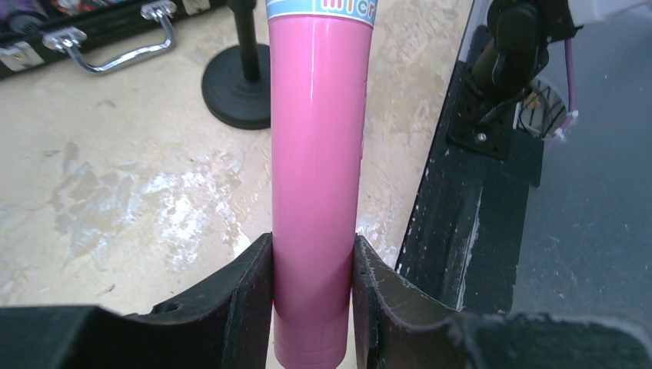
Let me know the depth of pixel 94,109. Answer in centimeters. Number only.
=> 33.7
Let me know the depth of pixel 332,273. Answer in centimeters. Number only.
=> 12.1
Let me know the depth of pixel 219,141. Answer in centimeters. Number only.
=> 34.1
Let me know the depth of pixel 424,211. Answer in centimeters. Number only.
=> 33.7
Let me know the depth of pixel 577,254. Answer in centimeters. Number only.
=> 33.4
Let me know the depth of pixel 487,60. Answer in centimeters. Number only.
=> 36.3
